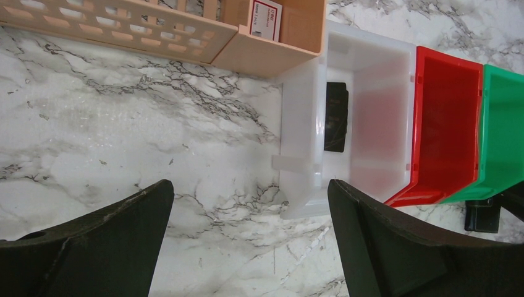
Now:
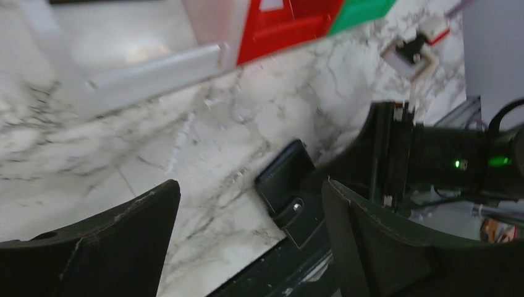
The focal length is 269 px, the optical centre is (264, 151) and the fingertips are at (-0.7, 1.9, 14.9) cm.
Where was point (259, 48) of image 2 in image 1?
[393, 204]
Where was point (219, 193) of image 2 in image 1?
[321, 292]
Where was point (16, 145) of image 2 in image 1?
[236, 216]
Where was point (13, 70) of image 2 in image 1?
[255, 174]
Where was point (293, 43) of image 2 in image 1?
[414, 203]
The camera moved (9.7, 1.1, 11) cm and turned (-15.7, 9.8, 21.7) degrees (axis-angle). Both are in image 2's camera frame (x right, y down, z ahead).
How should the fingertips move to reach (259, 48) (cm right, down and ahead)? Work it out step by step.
Match in image 1: (393, 204)
Lens distortion: small
With the camera's turn undone = (393, 204) rotated by (15.7, -9.8, -21.7) degrees = (338, 90)
Parallax in x = 338 - 259 = 79 px
Pixels from centre = 338 - 264 = 74 px
Depth = (focal length · move right - pixels from centre · move ahead) / parallax = (269 · 9.7 - 74 · 11) / 79 = (2609.3 - 814) / 79 = 1795.3 / 79 = 22.7 cm
Right of the camera = (x - centre x) · depth / focal length = (259 - 264) · 22.7 / 269 = -0.4 cm
Down from the camera = (y - centre y) · depth / focal length = (48 - 151) · 22.7 / 269 = -8.7 cm
From the fingertips = (right, down, depth) - fingertips = (-0.4, -8.7, 22.7) - (-0.7, 1.9, 14.9) = (0.3, -10.6, 7.8) cm
Between the fingers? no
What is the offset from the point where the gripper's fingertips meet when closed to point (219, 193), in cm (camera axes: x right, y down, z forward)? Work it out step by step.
Match in image 1: (321, 292)
Lens distortion: small
With the camera's turn undone = (321, 292) rotated by (15.7, -9.8, -21.7) degrees = (302, 188)
Parallax in x = 302 - 219 = 83 px
Pixels from centre = 302 - 264 = 38 px
Depth = (focal length · move right - pixels from centre · move ahead) / parallax = (269 · 9.7 - 38 · 11) / 83 = (2609.3 - 418) / 83 = 2191.3 / 83 = 26.4 cm
Right of the camera = (x - centre x) · depth / focal length = (219 - 264) · 26.4 / 269 = -4.4 cm
Down from the camera = (y - centre y) · depth / focal length = (193 - 151) · 26.4 / 269 = 4.1 cm
From the fingertips = (right, down, depth) - fingertips = (-4.4, 4.1, 26.4) - (-0.7, 1.9, 14.9) = (-3.7, 2.2, 11.5) cm
Between the fingers? no
